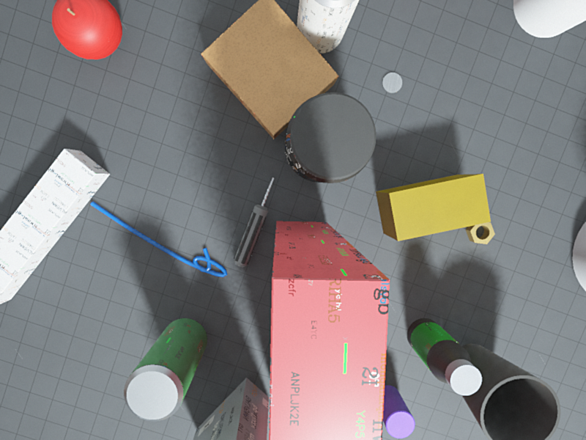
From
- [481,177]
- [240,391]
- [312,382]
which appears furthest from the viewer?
[240,391]

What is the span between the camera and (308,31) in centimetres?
41.8

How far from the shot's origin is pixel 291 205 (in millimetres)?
491

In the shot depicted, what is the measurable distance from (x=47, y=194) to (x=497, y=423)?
0.542 m

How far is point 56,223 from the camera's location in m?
0.447

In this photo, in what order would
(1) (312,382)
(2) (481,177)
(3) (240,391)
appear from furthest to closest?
(3) (240,391)
(2) (481,177)
(1) (312,382)

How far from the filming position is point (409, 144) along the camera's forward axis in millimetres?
488

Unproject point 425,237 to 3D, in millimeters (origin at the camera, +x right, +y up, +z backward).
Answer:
(160, -21, -500)

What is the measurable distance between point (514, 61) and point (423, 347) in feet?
1.129

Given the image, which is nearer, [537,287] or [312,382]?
[312,382]

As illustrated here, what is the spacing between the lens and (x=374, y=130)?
360mm

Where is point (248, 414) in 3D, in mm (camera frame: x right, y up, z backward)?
(-47, -207, -441)

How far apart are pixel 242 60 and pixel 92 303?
0.329 meters

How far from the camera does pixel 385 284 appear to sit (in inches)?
8.28

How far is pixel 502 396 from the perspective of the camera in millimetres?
482

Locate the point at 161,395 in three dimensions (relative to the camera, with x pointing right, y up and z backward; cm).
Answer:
(-11.7, -15.6, -36.9)

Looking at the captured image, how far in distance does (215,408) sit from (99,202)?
0.285 m

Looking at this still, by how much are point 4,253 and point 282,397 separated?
388mm

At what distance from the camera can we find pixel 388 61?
1.569 feet

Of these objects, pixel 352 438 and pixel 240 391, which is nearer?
pixel 352 438

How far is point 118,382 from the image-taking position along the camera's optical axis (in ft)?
1.657

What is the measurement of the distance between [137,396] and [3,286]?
0.212m
